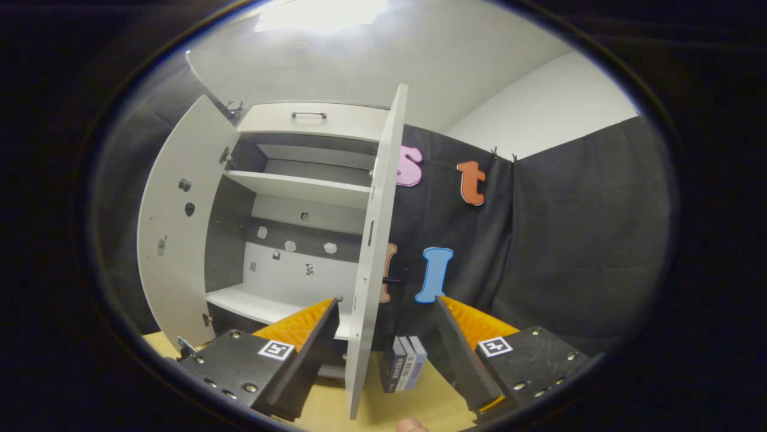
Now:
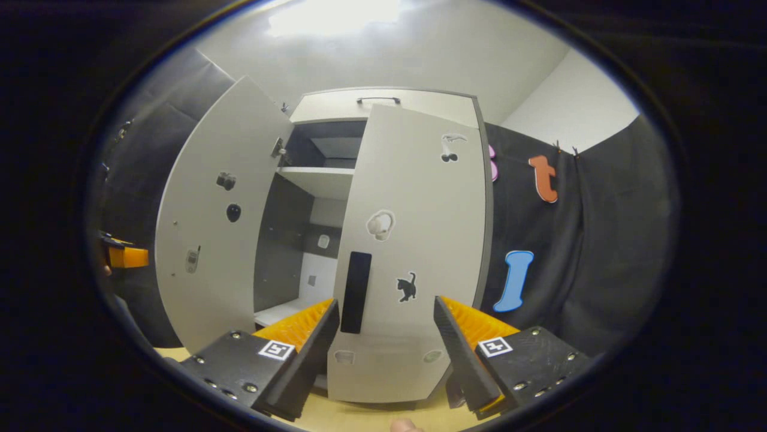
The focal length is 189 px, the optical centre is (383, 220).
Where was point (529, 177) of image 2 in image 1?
[455, 181]
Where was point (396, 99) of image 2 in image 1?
[324, 115]
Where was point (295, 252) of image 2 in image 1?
[238, 241]
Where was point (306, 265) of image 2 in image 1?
[248, 253]
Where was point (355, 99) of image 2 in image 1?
[291, 113]
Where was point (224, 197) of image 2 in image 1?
[183, 197]
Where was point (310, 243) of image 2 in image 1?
[250, 234]
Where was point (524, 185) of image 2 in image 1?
[448, 188]
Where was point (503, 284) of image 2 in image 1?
[422, 278]
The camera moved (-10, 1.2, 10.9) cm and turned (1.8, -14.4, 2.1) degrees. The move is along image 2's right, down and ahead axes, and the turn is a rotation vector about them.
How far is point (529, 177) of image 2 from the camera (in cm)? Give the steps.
Same point in image 1: (455, 181)
Lens distortion: too large to triangulate
Depth ≈ 64.1 cm
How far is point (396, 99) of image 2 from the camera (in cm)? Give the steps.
Same point in image 1: (324, 115)
Lens distortion: too large to triangulate
Depth ≈ 37.9 cm
